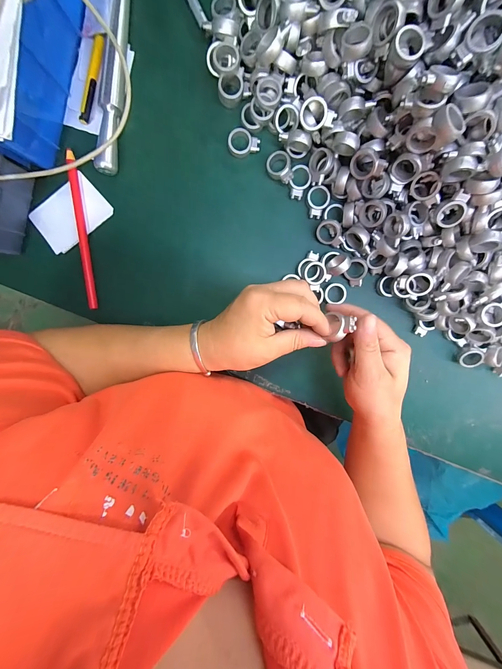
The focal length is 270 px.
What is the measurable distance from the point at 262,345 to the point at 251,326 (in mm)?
21

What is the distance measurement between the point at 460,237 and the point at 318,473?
0.281 meters

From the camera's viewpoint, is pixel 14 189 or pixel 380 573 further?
pixel 14 189

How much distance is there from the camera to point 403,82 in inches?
9.17

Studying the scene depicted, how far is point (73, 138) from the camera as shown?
295 mm

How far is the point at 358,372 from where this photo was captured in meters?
0.241

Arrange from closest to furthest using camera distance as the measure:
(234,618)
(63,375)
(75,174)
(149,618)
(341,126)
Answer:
(149,618), (234,618), (63,375), (341,126), (75,174)

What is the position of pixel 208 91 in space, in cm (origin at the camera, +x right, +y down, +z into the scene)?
(-4.6, -26.3, 28.9)

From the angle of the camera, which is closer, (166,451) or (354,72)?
(166,451)

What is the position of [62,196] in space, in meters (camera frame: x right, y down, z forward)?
(-0.210, -0.154, 0.299)

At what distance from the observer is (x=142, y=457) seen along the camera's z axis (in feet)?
0.521

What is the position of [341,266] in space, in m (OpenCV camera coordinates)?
(0.099, -0.074, 0.292)

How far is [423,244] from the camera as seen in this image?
0.301 meters

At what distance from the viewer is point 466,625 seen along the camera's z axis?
1.136 m

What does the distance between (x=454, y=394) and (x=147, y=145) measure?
0.476m

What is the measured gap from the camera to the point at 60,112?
281 millimetres

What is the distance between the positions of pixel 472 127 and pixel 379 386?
0.247m

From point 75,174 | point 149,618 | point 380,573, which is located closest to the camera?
point 149,618

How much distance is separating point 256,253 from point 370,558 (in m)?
0.299

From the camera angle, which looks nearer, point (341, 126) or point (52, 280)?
point (341, 126)

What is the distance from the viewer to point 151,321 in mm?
327

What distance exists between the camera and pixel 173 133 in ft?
0.979

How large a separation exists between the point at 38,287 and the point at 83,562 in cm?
31.9
